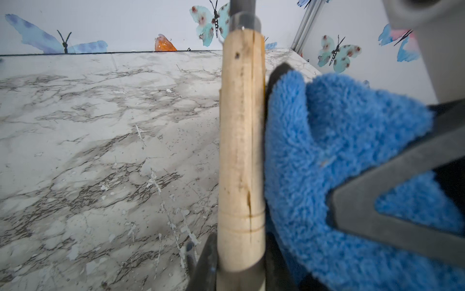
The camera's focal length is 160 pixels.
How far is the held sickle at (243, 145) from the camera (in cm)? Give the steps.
Physical span ≈ 1.8 cm
Edge pixels: (219, 145), (263, 145)
Span in pixels = 263 − 219 = 44 px
Depth = focal length × physical span ÷ span in pixels = 160 × 1.8 ÷ 44 = 6.5 cm
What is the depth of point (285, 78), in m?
0.06
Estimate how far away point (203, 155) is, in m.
0.26
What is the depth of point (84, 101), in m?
0.27
